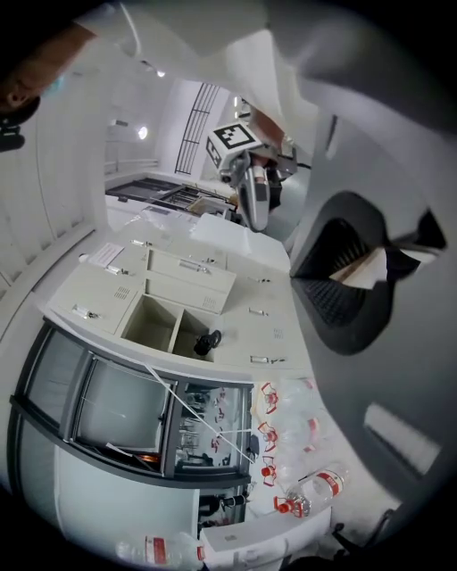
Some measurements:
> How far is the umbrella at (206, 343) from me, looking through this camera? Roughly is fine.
about 0.63m
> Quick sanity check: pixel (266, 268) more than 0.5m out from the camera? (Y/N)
Y
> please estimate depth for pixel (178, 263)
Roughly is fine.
about 0.58m
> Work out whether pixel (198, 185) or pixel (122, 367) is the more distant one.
pixel (198, 185)
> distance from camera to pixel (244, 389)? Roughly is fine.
about 1.09m
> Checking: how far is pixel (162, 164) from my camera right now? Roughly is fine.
about 4.16m
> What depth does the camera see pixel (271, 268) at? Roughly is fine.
about 1.23m
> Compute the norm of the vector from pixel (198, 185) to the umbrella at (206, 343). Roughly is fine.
about 5.76m
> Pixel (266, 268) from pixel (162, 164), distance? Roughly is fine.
about 6.43m
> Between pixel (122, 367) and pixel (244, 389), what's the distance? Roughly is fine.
about 1.12m
